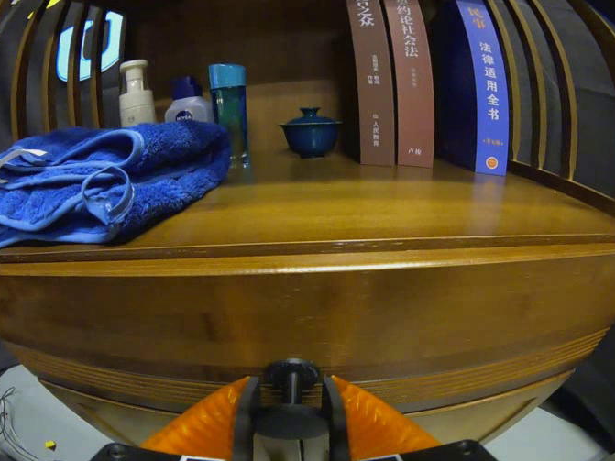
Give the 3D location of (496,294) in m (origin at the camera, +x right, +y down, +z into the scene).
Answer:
(0.084, 0.030, 0.110)

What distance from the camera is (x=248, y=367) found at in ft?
0.404

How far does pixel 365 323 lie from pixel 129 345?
0.372 ft

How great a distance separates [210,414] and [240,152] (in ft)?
0.979

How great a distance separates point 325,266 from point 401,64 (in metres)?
0.268

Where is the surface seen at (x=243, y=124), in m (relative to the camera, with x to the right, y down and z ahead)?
(-0.069, -0.138, 0.311)

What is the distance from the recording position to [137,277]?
105mm

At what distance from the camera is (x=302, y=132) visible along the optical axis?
319 millimetres

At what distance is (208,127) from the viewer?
22.3 centimetres

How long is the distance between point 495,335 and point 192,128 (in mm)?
240

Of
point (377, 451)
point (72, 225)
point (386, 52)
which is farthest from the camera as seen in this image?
point (386, 52)

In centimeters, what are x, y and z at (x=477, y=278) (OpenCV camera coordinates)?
(7.0, 2.0, 10.7)

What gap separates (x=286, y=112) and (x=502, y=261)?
396 millimetres

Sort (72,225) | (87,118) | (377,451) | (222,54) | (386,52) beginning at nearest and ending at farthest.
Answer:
(377,451), (72,225), (386,52), (87,118), (222,54)

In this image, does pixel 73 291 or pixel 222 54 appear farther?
pixel 222 54

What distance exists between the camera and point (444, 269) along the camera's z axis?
0.348 feet

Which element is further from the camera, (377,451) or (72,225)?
(72,225)

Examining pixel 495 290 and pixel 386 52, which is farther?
pixel 386 52

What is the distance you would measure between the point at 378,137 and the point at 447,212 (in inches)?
6.52

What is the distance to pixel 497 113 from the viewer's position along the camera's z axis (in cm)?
24.3

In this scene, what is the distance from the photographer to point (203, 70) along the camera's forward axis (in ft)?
1.255

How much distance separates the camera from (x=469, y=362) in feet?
0.413

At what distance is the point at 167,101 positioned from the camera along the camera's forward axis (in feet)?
1.309
